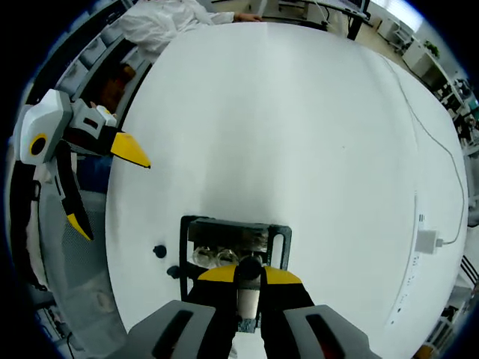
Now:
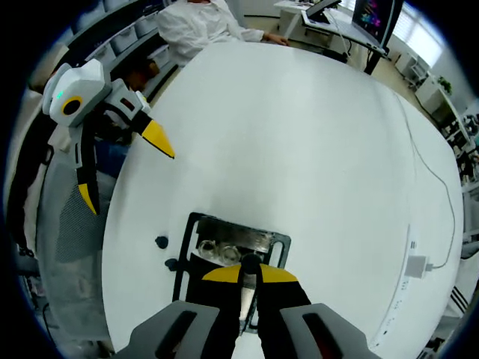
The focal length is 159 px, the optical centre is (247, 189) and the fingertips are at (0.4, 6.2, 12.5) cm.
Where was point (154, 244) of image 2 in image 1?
[153, 255]
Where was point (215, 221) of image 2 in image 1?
[207, 224]
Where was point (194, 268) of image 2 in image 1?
[195, 272]
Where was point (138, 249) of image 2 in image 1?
[140, 261]
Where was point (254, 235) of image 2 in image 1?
[250, 235]
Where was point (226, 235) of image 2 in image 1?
[221, 238]
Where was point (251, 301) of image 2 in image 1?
[257, 304]
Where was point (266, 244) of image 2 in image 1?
[263, 244]
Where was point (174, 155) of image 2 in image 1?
[149, 164]
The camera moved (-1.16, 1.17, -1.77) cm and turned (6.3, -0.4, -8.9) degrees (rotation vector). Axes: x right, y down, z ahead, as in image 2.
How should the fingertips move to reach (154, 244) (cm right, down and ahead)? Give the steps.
In image 1: (153, 255)
Lens distortion: large, but it has little effect on this depth
Corrected for the turn = (153, 255) rotated by (-6.3, 0.4, 8.9) degrees = (139, 260)
Shift in y = 260 − 244 = 16 px
Pixels from centre = 260 − 189 = 71 px
Depth = (focal length × move down − pixels from centre × move ahead) / shift = (159 × 1.17 − 71 × (-1.77)) / 16 = (186.03 − (-125.67)) / 16 = 311.7 / 16 = 19.5 cm
Right of the camera ≈ -13.6 cm
Down from the camera ≈ 8.1 cm
From the fingertips = (right, down, depth) − fingertips = (-13.6, 8.1, 19.5) − (0.4, 6.2, 12.5) = (-14.0, 1.9, 7.0) cm
Would closing now pinch that exact spot? no
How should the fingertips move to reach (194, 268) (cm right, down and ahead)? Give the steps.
In image 1: (195, 272)
Lens distortion: too large to triangulate
Estimated depth ≈ 15.1 cm
Right of the camera ≈ -5.8 cm
Down from the camera ≈ 8.5 cm
From the fingertips = (right, down, depth) − fingertips = (-5.8, 8.5, 15.1) − (0.4, 6.2, 12.5) = (-6.2, 2.3, 2.6) cm
Would closing now pinch that exact spot? no
